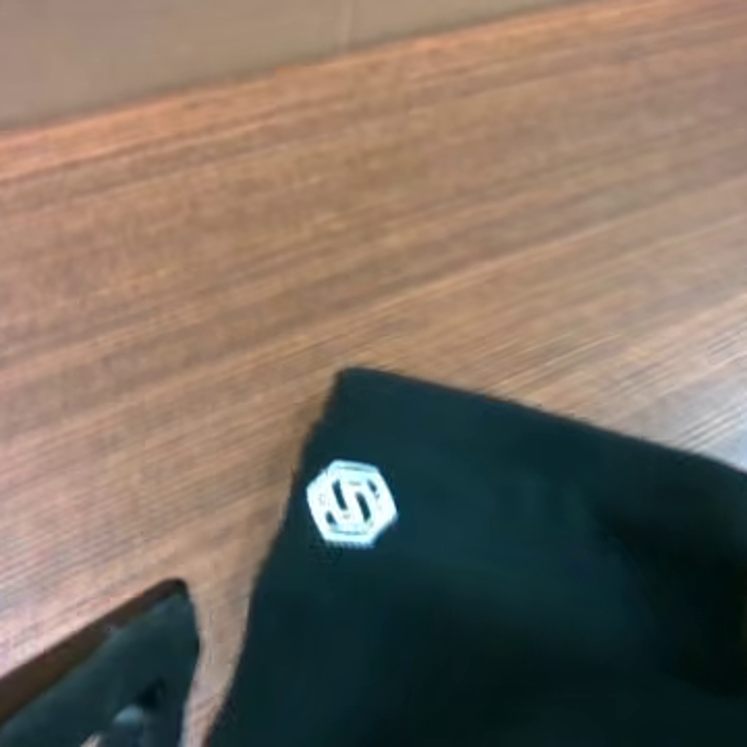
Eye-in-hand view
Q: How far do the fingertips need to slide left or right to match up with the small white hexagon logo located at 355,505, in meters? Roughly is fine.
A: About 0.03 meters left.
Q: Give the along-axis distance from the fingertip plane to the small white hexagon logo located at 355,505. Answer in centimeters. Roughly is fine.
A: That'd be 6 centimeters.
